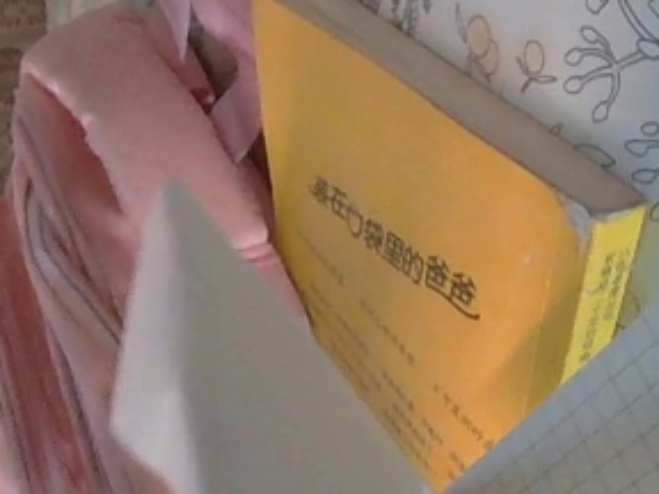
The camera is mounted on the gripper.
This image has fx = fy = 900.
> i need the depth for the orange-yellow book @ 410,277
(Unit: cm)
Approximately 22.9 centimeters
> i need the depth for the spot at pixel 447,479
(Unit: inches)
Approximately 9.3 inches
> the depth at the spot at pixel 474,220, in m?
Approximately 0.195 meters
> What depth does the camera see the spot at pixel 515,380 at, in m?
Approximately 0.195 meters
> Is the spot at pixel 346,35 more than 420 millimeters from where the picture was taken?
Nope
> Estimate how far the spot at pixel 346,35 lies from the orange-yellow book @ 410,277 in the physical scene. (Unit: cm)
Approximately 6.2 centimeters
